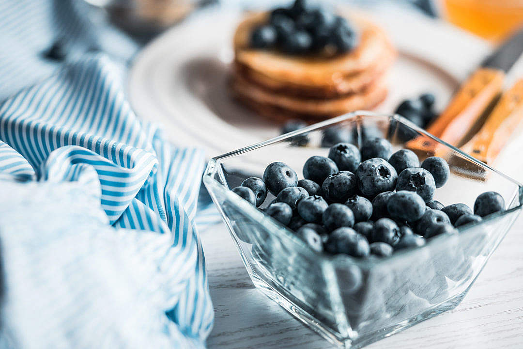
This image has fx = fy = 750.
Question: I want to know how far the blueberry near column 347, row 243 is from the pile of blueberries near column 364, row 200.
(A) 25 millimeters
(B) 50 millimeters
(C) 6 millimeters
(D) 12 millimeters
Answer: A

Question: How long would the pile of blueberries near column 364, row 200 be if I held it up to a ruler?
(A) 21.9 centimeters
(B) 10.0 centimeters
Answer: B

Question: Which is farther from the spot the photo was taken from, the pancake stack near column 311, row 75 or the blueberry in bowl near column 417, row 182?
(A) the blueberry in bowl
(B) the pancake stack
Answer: B

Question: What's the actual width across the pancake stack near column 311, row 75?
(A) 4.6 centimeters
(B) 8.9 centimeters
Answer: B

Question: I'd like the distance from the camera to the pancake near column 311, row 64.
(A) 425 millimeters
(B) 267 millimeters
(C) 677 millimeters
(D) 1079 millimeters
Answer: A

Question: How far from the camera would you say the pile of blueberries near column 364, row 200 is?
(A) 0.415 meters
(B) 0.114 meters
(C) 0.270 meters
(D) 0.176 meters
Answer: C

